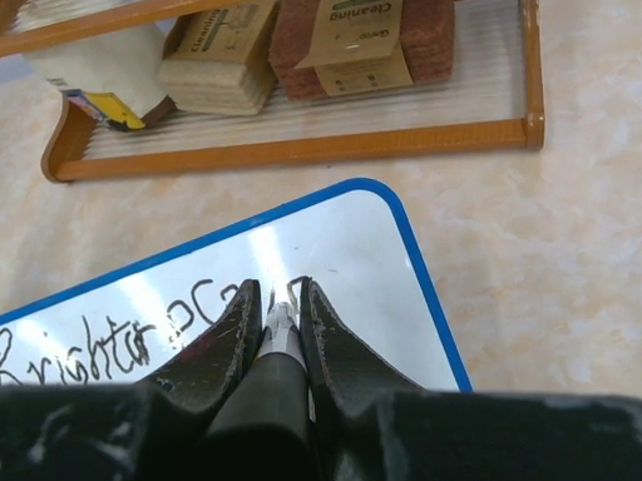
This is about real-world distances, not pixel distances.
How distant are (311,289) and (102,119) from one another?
448 millimetres

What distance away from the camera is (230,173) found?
1.529ft

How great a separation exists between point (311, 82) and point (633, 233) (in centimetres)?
26.7

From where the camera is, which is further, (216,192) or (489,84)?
(216,192)

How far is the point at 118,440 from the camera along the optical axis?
35mm

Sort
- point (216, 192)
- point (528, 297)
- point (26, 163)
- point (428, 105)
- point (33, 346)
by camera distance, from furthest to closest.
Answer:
point (26, 163) > point (216, 192) > point (428, 105) > point (528, 297) > point (33, 346)

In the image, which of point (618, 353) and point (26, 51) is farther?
point (26, 51)

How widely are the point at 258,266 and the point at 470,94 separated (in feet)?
0.885

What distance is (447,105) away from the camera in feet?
1.359

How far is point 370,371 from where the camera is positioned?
8.3 centimetres

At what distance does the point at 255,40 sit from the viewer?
43.0 cm

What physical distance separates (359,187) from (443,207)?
17.0 cm

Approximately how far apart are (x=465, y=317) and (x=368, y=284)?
0.132m

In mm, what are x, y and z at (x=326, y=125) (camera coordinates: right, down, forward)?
(5, -104, 441)

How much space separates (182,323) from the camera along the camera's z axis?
251mm

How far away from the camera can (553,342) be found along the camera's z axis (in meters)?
0.313

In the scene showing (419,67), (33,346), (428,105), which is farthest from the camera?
(428,105)

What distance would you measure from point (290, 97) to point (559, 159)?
0.752ft

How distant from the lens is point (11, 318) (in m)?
0.265

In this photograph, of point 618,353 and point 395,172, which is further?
point 395,172

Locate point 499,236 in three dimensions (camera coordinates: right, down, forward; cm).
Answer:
(12.6, -0.3, 35.4)

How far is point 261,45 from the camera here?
1.437 ft

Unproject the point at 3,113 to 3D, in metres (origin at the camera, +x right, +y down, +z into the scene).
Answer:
(-0.449, -0.180, 0.661)
